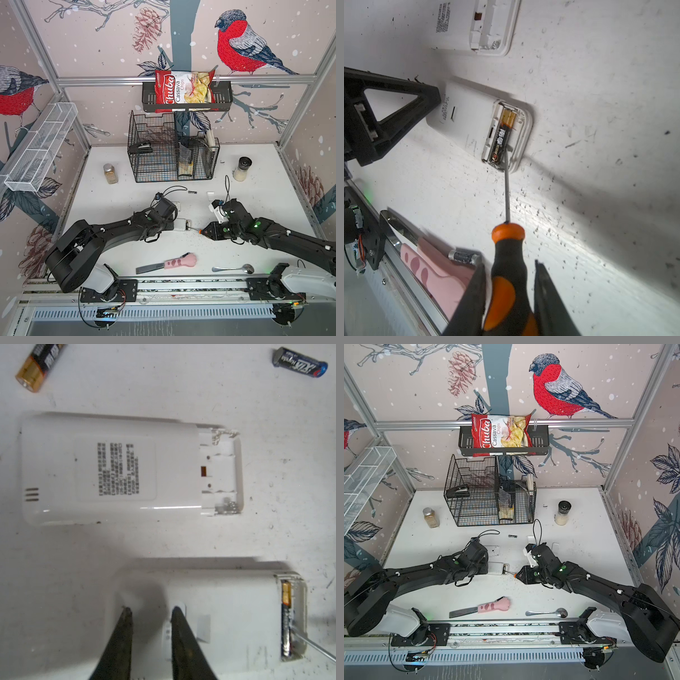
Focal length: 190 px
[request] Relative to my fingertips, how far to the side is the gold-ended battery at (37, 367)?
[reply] Looks like 5.8 cm to the left.
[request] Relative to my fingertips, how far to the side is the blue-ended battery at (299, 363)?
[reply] Looks like 11.2 cm to the right.
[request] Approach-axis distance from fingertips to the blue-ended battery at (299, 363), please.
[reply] That'd be 10.6 cm.
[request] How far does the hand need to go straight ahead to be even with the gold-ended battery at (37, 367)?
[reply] Approx. 6.0 cm.
